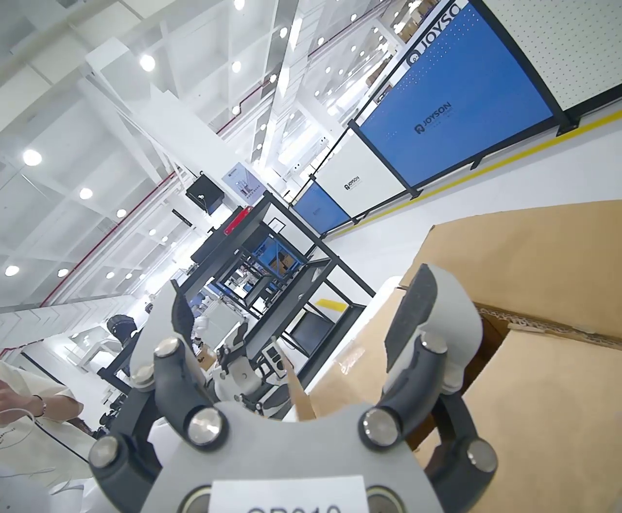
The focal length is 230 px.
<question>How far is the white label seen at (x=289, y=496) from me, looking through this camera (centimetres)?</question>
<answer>roughly 4.5 cm</answer>
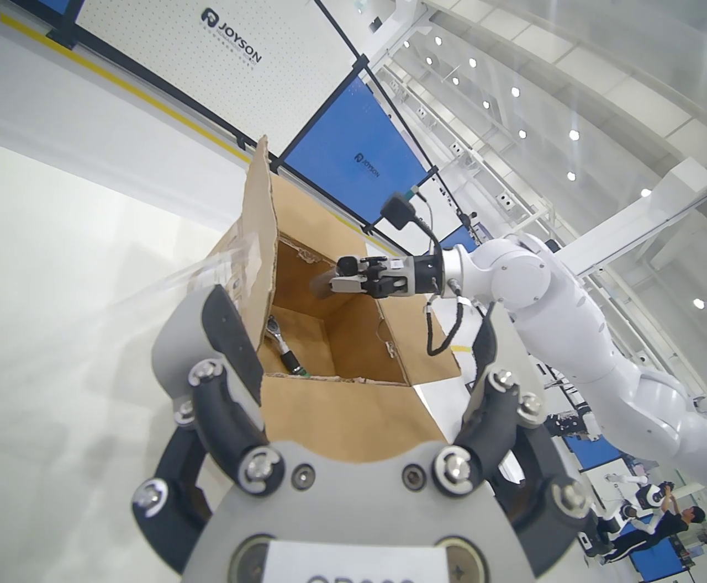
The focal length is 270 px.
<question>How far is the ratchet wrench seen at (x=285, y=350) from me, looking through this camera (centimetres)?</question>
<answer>roughly 47.3 cm</answer>
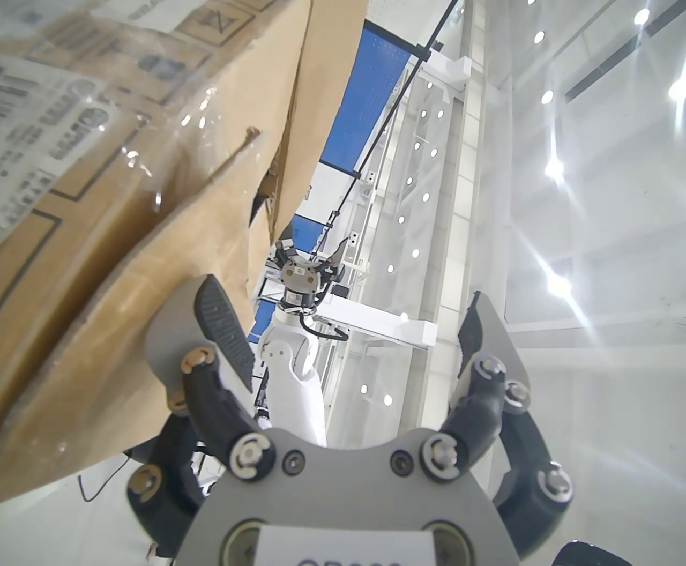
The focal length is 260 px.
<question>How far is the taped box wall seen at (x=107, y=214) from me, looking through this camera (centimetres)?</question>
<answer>roughly 5.9 cm</answer>
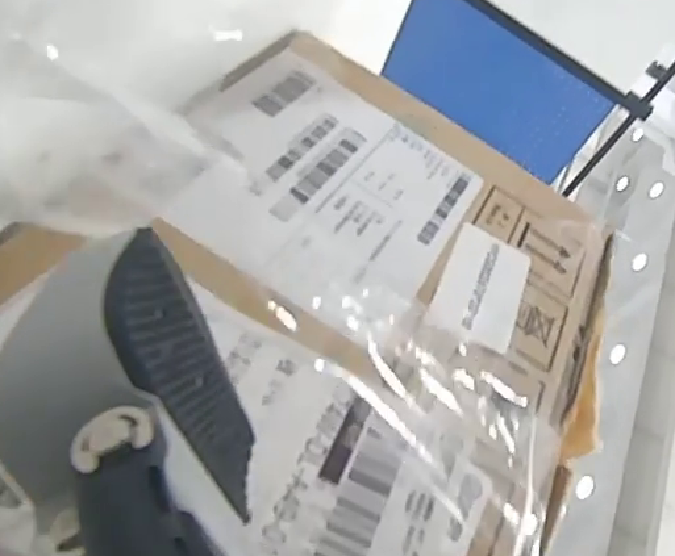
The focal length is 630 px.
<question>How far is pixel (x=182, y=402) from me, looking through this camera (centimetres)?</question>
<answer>roughly 10.2 cm</answer>
